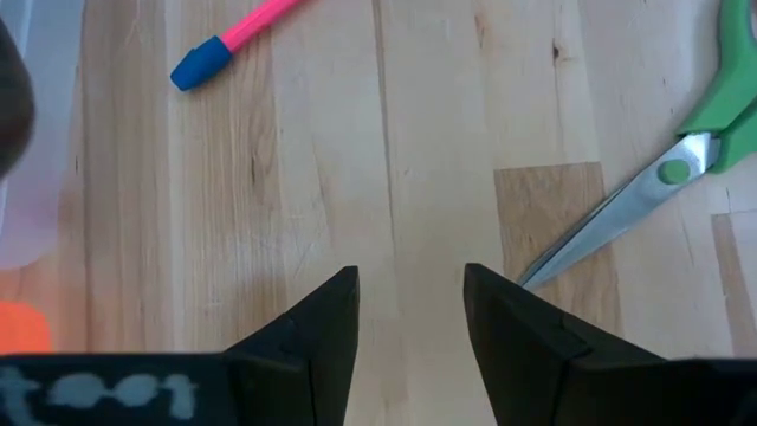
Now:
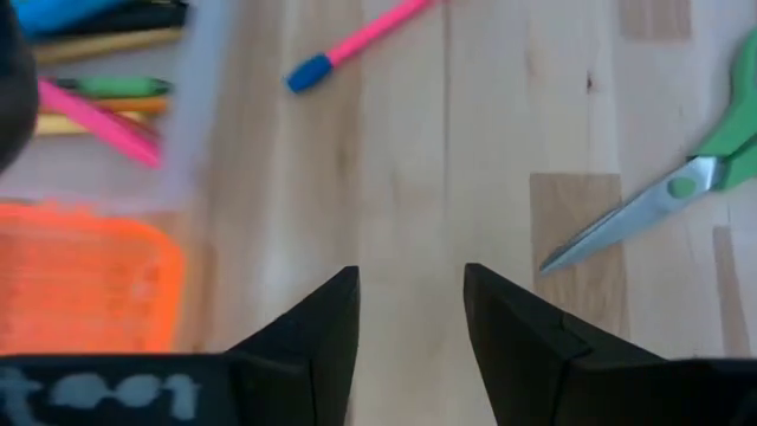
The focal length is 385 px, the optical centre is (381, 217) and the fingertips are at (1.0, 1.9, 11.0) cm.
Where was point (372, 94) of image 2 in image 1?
[287, 84]
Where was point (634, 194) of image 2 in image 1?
[619, 184]
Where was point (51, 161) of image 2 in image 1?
out of view
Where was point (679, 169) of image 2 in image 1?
[668, 151]
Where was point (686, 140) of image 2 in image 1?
[672, 114]
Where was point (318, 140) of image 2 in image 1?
[222, 149]
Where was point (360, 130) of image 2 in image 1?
[275, 132]
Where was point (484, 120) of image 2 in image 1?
[432, 107]
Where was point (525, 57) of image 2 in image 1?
[476, 23]
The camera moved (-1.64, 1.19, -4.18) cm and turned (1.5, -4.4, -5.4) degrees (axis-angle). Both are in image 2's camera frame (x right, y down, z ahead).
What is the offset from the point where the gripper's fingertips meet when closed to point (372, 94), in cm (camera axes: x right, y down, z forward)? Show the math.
Match in image 1: (287, 84)
Lens distortion: small
Corrected for the turn = (287, 84) rotated by (-1.5, 4.4, 5.4) degrees = (331, 90)
Parallax in x = 331 − 372 = -41 px
Pixels from centre = 331 − 381 = -50 px
Depth = (focal length × move right − pixels from centre × move ahead) ÷ parallax = (385 × (-1.64) − (-50) × (-4.18)) ÷ (-41) = (-631.4 − 209) ÷ (-41) = -840.4 ÷ (-41) = 20.5 cm
Right of the camera = (x − centre x) × depth ÷ focal length = (372 − 381) × 20.5 ÷ 385 = -0.5 cm
Down from the camera = (y − centre y) × depth ÷ focal length = (94 − 217) × 20.5 ÷ 385 = -6.5 cm
From the fingertips = (right, down, depth) − fingertips = (-0.5, -6.5, 20.5) − (1.0, 1.9, 11.0) = (-1.5, -8.4, 9.5) cm
Would the fingertips close on that exact spot? no
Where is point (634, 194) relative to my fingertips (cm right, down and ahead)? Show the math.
Match in image 1: (619, 184)
Lens distortion: small
Corrected for the turn = (619, 184) rotated by (-1.5, 4.4, 5.4) degrees = (663, 218)
Parallax in x = 663 − 634 = 29 px
Pixels from centre = 663 − 381 = 282 px
Depth = (focal length × move right − pixels from centre × move ahead) ÷ parallax = (385 × (-1.64) − 282 × (-4.18)) ÷ 29 = (-631.4 − (-1178.76)) ÷ 29 = 547.36 ÷ 29 = 18.9 cm
Right of the camera ≈ 12.6 cm
Down from the camera ≈ -1.1 cm
From the fingertips = (right, down, depth) − fingertips = (12.6, -1.1, 18.9) − (1.0, 1.9, 11.0) = (11.6, -3.0, 7.9) cm
Would the fingertips close on that exact spot? no
